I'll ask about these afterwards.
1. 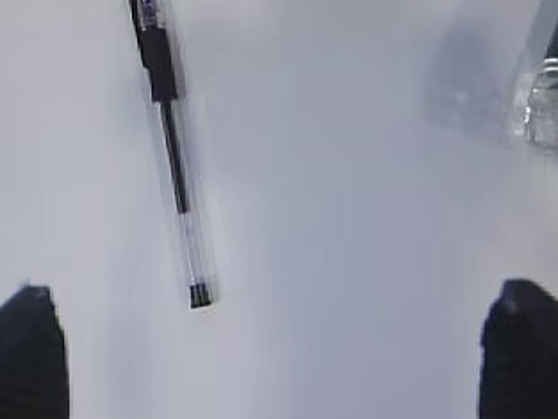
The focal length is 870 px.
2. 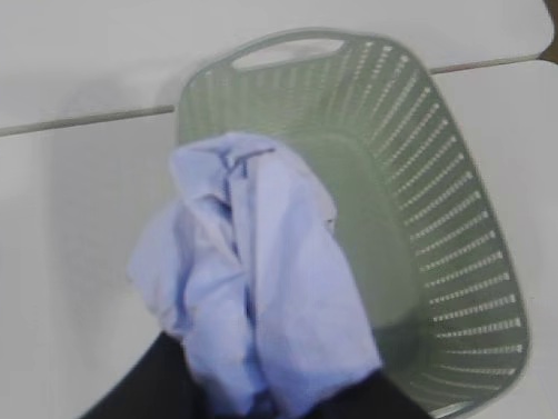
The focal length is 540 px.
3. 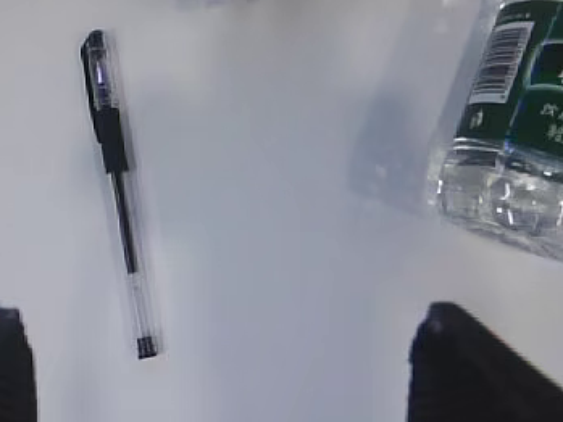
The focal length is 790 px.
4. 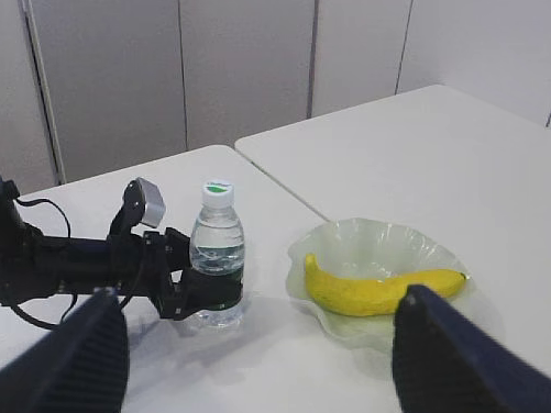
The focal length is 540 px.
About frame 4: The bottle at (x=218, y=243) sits 57 centimeters from the camera.
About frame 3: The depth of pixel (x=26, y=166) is 37 centimeters.
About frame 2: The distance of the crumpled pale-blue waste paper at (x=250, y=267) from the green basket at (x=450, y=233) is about 25 centimeters.
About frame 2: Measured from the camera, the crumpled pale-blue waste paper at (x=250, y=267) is 10 centimeters away.
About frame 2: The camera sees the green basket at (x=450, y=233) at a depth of 32 centimeters.
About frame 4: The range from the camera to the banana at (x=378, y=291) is 64 centimeters.
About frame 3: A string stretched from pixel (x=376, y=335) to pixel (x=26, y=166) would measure 18 centimeters.
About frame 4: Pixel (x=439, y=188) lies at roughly 91 centimeters from the camera.
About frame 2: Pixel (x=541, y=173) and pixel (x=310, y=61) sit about 20 centimeters from each other.
